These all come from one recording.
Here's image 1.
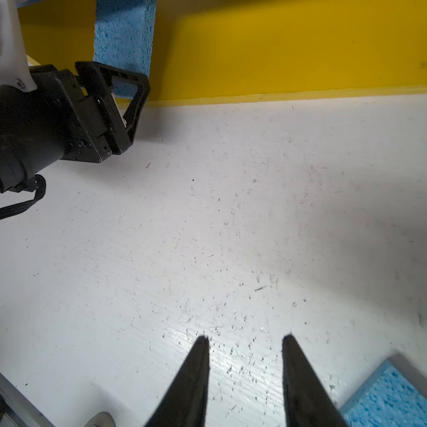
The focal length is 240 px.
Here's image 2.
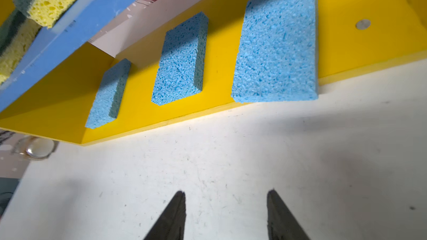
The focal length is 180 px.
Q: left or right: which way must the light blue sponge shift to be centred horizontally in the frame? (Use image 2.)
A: Right.
